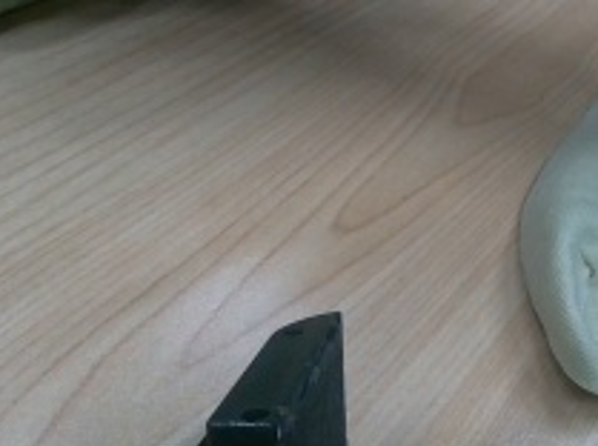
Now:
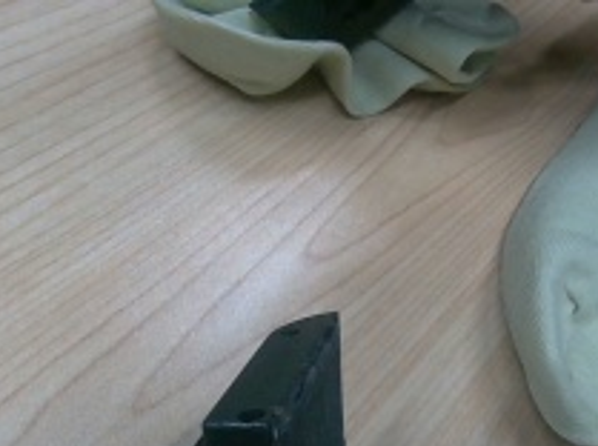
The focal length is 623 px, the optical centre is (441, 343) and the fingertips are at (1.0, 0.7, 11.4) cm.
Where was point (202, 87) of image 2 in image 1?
[230, 75]
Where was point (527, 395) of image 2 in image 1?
[548, 353]
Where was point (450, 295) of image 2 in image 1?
[473, 262]
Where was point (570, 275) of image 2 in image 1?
[586, 241]
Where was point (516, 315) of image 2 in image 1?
[535, 280]
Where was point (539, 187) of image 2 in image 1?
[553, 163]
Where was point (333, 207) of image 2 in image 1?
[358, 183]
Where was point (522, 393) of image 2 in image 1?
[542, 350]
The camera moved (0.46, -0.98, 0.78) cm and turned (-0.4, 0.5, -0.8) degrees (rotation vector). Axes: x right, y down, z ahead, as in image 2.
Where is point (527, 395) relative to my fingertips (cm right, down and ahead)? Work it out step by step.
In image 1: (548, 353)
Lens distortion: small
Without the rotation = (548, 353) rotated by (0.4, -0.5, 0.8) degrees = (542, 350)
Disparity in y = 350 - 395 = -45 px
Pixels from centre = 350 - 343 = 7 px
Depth = (focal length * move down - pixels from centre * move ahead) / disparity = (623 * (-0.98) - 7 * 0.78) / (-45) = (-610.54 - 5.46) / (-45) = -616 / (-45) = 13.7 cm
Right of the camera = (x - centre x) * depth / focal length = (527 - 441) * 13.7 / 623 = 1.9 cm
Down from the camera = (y - centre y) * depth / focal length = (395 - 343) * 13.7 / 623 = 1.1 cm
From the fingertips = (right, down, depth) - fingertips = (1.9, 1.1, 13.7) - (1.0, 0.7, 11.4) = (0.9, 0.4, 2.3) cm
Is that point where the fingertips would close? no
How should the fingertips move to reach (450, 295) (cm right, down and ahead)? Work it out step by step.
In image 1: (473, 262)
Lens distortion: small
Without the rotation = (473, 262) rotated by (0.4, -0.5, 0.8) degrees = (469, 258)
Disparity in y = 258 - 295 = -37 px
Pixels from centre = 258 - 343 = -85 px
Depth = (focal length * move down - pixels from centre * move ahead) / disparity = (623 * (-0.98) - (-85) * 0.78) / (-37) = (-610.54 - (-66.3)) / (-37) = -544.24 / (-37) = 14.7 cm
Right of the camera = (x - centre x) * depth / focal length = (450 - 441) * 14.7 / 623 = 0.2 cm
Down from the camera = (y - centre y) * depth / focal length = (295 - 343) * 14.7 / 623 = -1.1 cm
From the fingertips = (right, down, depth) - fingertips = (0.2, -1.1, 14.7) - (1.0, 0.7, 11.4) = (-0.8, -1.8, 3.3) cm
Is that point where the fingertips would close? no
